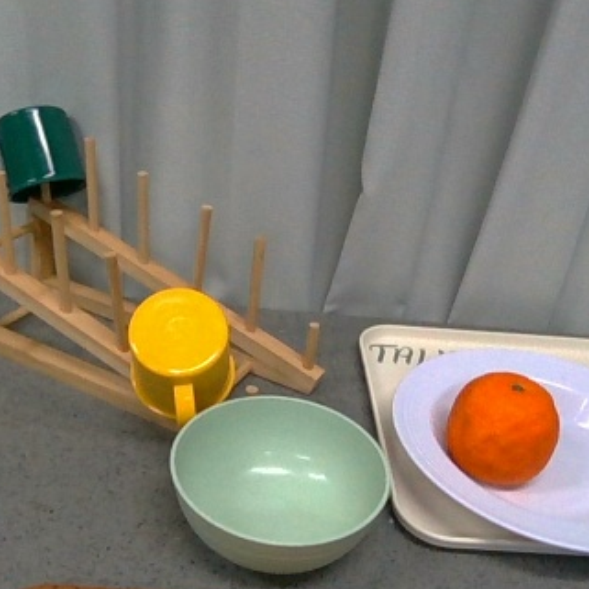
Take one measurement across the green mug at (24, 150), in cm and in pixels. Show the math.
Real size ≈ 7.5 cm
Opposite edges: (14, 110), (36, 195)
Size in pixels = √((36 − 14)² + (195 − 110)²) = 88 px
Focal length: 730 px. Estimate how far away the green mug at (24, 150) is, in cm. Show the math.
Distance from the camera = focal length × real size / size in pixels = 730 × 7.5 / 88 = 62.2 cm
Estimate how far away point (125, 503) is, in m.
0.500
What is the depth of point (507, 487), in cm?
53.3
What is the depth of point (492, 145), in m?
0.651
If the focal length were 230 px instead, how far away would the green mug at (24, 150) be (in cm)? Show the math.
Distance from the camera = focal length × real size / size in pixels = 230 × 7.5 / 88 = 19.6 cm
